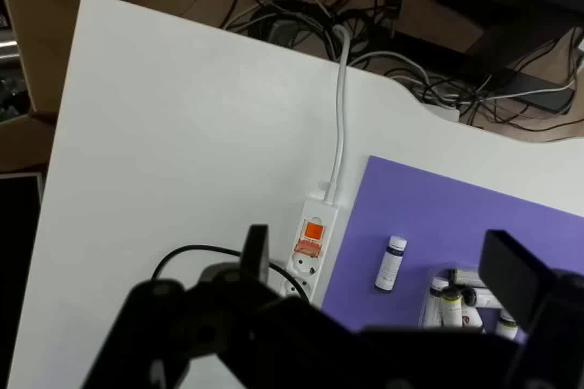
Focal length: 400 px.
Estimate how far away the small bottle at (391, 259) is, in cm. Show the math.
True size ≈ 8.0 cm
Edges: (381, 292), (399, 237)
Size in the image = √((399 − 381)² + (292 − 237)²) = 58 px
Depth = focal length × true size / size in the image = 400 × 8.0 / 58 = 55.2 cm
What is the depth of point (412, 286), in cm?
56.1
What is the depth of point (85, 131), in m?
0.606
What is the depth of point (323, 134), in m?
0.550
